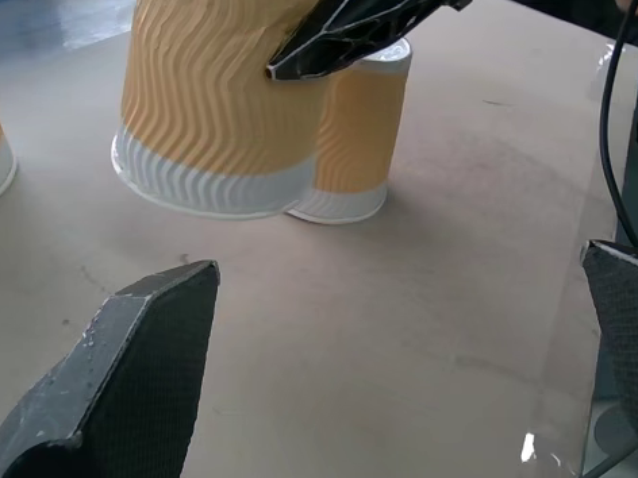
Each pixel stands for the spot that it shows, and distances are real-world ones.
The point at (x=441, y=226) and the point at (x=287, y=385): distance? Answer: The point at (x=441, y=226) and the point at (x=287, y=385) sit about 13.7 cm from each other.
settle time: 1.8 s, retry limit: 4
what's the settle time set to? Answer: The settle time is 1.8 s.
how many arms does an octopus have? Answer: Eight arms
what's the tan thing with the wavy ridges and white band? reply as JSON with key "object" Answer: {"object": "paper cup"}
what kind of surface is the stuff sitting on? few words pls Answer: A plain, pale greyish-beige tabletop
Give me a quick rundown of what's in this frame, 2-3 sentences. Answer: A black gripper at the top is touching or holding a tan and white ripple-textured paper cup, with a similar cup just behind it. The edge of another one shows at the far left. Dark gripper fingers poke in at the lower left and right, and a black cable runs down the right side over a pale table.
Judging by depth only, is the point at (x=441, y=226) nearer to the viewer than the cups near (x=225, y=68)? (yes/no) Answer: No.
